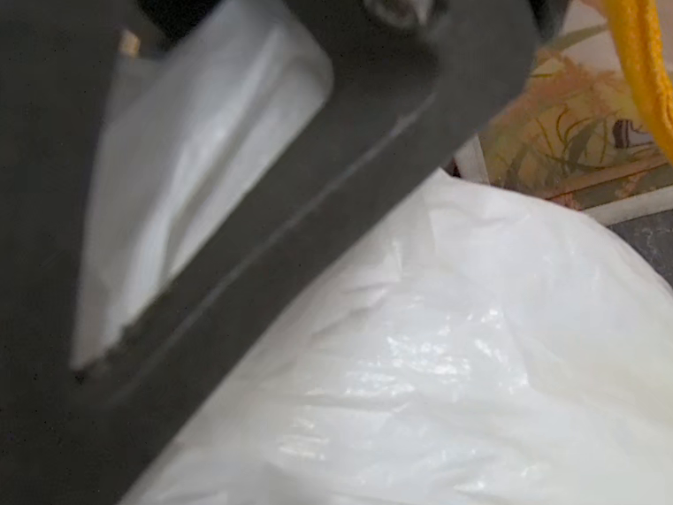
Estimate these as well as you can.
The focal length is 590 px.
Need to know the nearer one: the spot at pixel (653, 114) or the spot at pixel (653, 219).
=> spot at pixel (653, 114)
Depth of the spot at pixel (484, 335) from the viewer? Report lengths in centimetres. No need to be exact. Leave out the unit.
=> 13
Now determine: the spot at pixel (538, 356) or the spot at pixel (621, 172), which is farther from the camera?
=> spot at pixel (621, 172)
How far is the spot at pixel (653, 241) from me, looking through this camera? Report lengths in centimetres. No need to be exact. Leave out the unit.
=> 32
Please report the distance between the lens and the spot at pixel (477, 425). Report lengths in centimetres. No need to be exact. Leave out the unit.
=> 12
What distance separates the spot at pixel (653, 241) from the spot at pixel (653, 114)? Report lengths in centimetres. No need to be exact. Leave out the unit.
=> 14
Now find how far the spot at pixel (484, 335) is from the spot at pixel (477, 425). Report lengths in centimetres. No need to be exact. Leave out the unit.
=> 2
